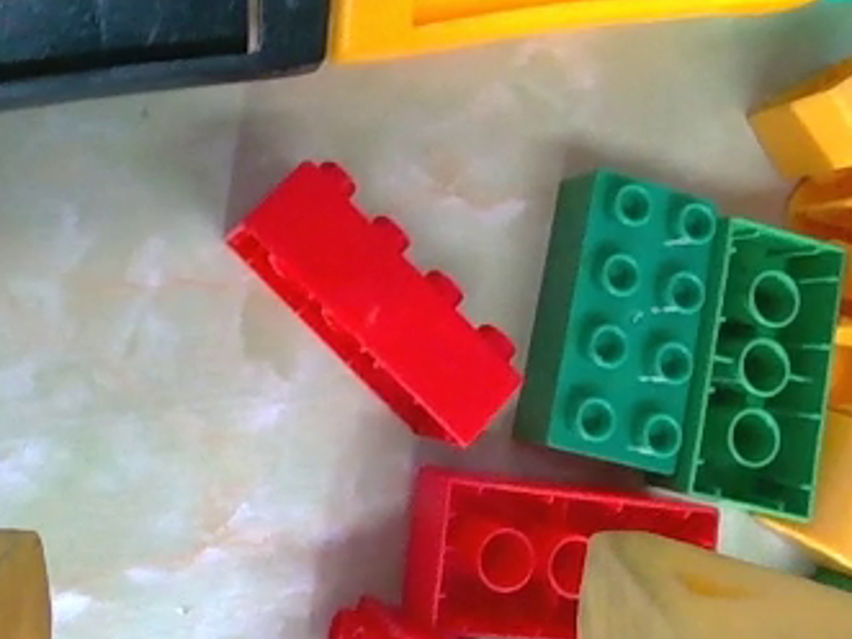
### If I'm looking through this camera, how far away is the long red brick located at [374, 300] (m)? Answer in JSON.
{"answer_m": 0.202}

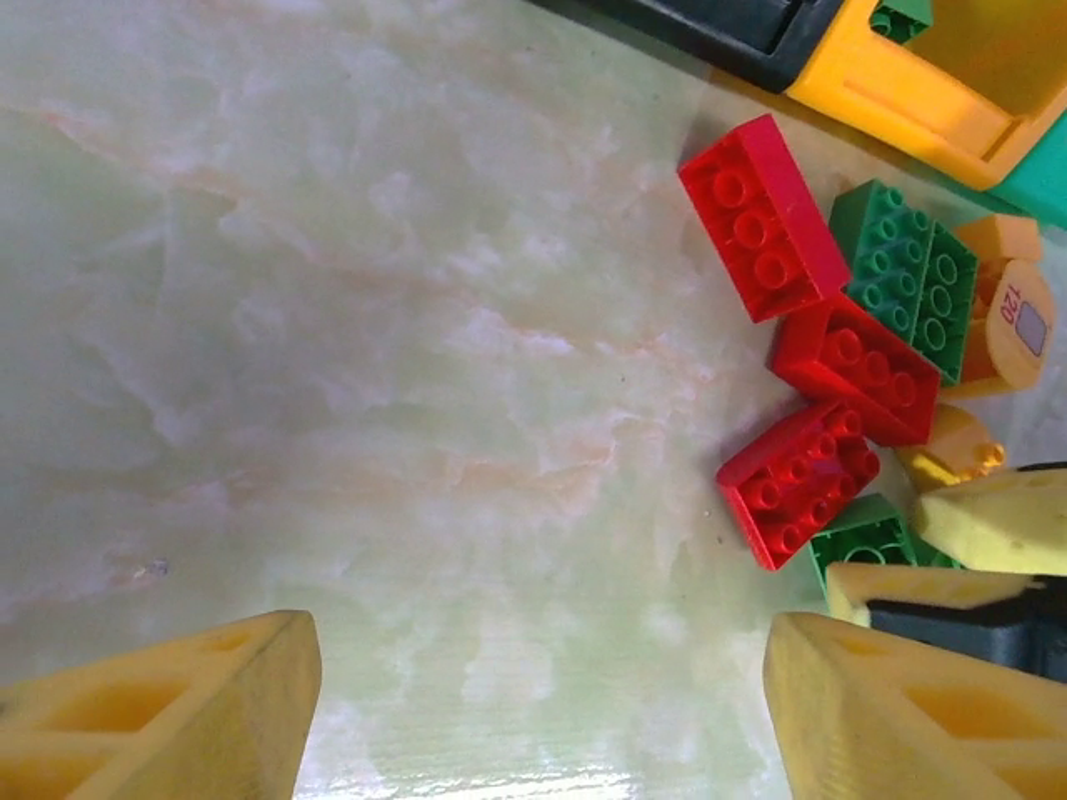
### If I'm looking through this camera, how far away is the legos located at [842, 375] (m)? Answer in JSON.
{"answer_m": 0.235}

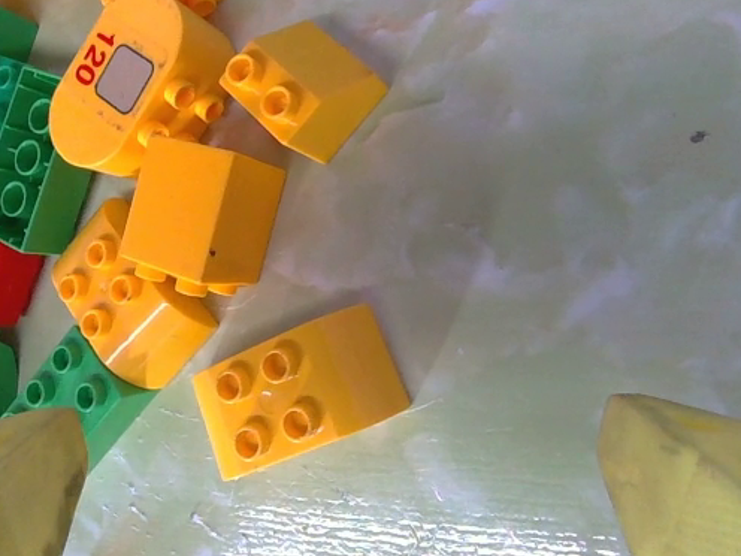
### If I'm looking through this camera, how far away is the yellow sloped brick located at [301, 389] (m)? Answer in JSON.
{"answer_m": 0.158}

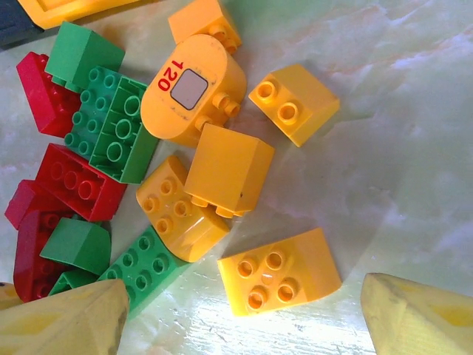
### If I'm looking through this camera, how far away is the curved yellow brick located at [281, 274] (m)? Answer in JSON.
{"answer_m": 0.142}

